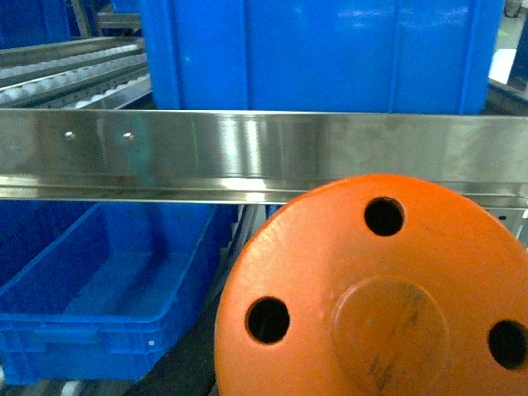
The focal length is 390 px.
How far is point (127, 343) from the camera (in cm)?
67.8
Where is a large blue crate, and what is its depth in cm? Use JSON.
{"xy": [277, 19], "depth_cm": 33.9}
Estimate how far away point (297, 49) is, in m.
0.349
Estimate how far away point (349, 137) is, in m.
0.366
